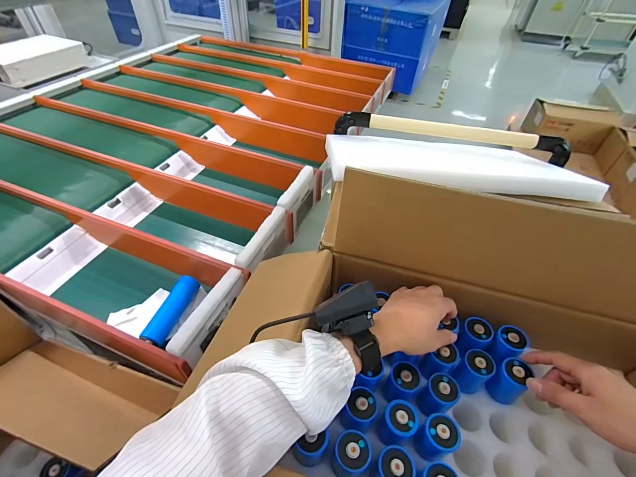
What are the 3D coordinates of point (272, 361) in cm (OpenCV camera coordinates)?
(-4.4, 11.8, 29.6)

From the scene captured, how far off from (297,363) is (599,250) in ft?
1.473

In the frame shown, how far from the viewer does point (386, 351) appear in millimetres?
351

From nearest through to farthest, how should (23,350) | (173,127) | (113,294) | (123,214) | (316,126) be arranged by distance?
1. (23,350)
2. (113,294)
3. (123,214)
4. (173,127)
5. (316,126)

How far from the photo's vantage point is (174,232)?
75.2 cm

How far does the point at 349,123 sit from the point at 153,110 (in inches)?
30.16

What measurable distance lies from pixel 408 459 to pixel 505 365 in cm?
19.0

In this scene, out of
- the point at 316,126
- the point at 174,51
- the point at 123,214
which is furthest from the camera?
the point at 174,51

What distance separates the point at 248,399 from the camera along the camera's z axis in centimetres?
26.8

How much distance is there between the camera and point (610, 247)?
1.377 feet

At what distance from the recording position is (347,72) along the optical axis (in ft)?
4.782

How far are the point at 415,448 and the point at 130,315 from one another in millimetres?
534

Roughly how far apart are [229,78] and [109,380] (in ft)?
4.055

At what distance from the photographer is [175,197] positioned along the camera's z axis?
846 millimetres

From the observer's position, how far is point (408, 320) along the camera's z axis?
364 mm

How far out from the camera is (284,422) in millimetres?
270

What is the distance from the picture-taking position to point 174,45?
154.7cm

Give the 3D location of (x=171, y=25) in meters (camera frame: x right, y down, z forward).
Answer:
(-0.904, -1.312, 1.898)

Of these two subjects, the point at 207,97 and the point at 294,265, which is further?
the point at 207,97

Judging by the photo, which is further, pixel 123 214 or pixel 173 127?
pixel 173 127

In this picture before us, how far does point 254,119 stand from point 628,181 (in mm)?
2134

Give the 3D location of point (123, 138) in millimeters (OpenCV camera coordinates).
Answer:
(-577, -298, 915)

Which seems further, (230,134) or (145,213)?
(230,134)
